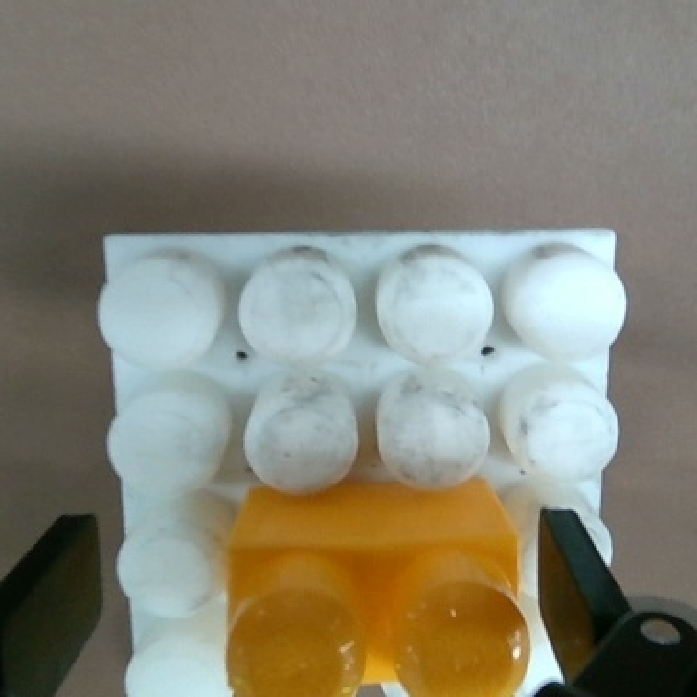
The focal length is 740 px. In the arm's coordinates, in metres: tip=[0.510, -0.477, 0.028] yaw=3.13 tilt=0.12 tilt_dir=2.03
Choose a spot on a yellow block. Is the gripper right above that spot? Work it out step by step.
Yellow block: at (374, 583)
Going straight down, the gripper lands at: (323, 526)
Offset right in the picture ≈ 0.011 m
Offset up in the picture ≈ -0.005 m
Picture right, in the arm's axes = (cos(yaw), sin(yaw)) = (cos(3.13), sin(3.13)) = (-1.000, 0.012)
Picture up, in the arm's axes = (-sin(yaw), cos(yaw)) = (-0.012, -1.000)
Move = offset right × picture right + offset up × picture up = 0.011 × (-1.000, 0.012) + (-0.005) × (-0.012, -1.000) = (-0.011, 0.005) m
Goal = tip + move = (0.510, -0.477) + (-0.011, 0.005) = (0.499, -0.472) m
Length of the move = √((-0.011)² + 0.005²) = 0.012 m
Lined up (within 0.02 m)? 0.012 < 0.02, so yes
